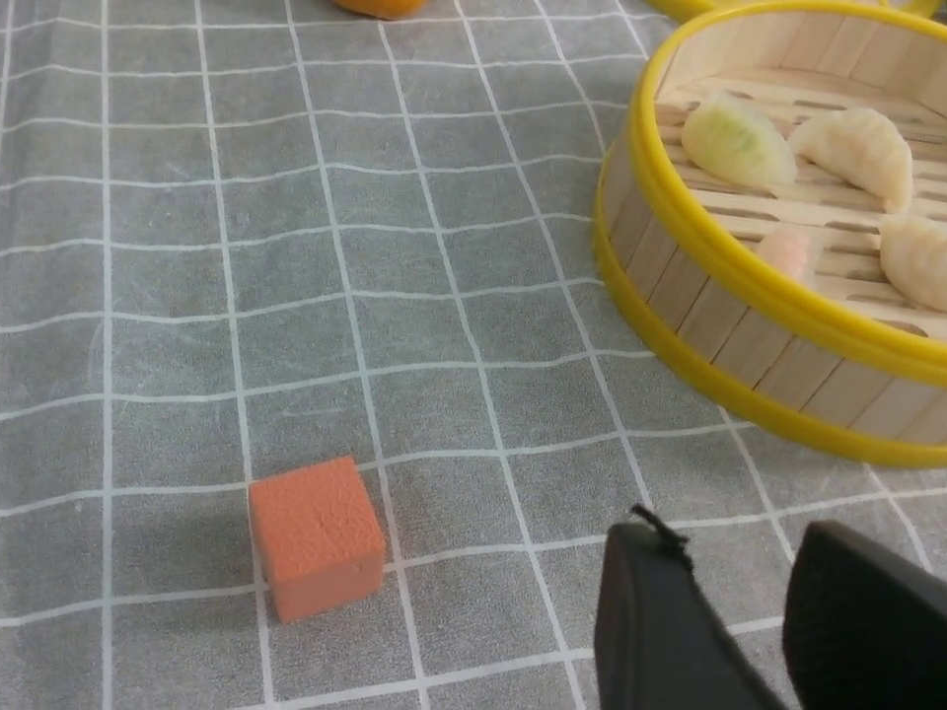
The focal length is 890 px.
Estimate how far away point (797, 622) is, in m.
0.110
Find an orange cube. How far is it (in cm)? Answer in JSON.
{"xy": [315, 537], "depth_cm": 27.4}
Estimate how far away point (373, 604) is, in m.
0.299
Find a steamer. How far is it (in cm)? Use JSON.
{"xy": [696, 248], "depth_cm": 33.0}
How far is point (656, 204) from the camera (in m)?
0.345
